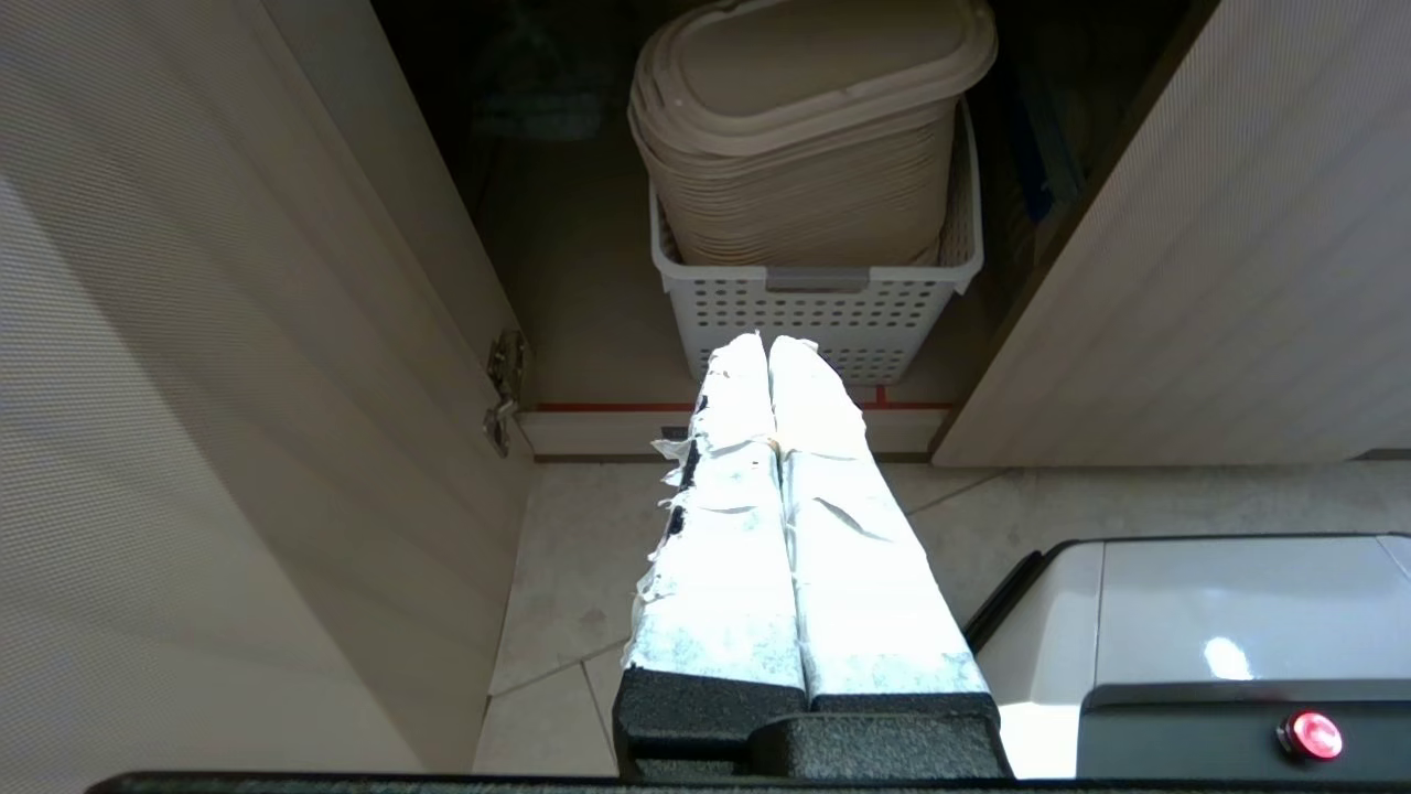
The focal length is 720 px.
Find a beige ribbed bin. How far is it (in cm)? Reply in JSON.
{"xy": [796, 92], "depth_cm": 45.7}
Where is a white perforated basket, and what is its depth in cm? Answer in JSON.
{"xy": [864, 310], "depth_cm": 58.8}
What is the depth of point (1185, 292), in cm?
45.0
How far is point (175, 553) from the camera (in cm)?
26.6
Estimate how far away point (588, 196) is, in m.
0.857
